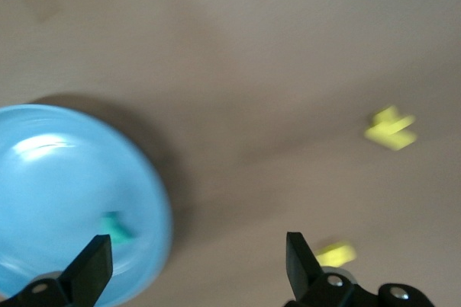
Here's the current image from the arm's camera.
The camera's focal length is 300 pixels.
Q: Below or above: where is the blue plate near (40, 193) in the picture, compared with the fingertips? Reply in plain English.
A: In the picture, the blue plate near (40, 193) is above the fingertips.
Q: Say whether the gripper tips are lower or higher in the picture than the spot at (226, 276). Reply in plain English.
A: The gripper tips are higher in the picture.
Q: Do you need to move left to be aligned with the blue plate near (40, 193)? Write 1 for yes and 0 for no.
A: 1
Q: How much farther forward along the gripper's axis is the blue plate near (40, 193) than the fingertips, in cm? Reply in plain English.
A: The fingertips would draw even with the blue plate near (40, 193) after a forward move of 9.9 centimetres.
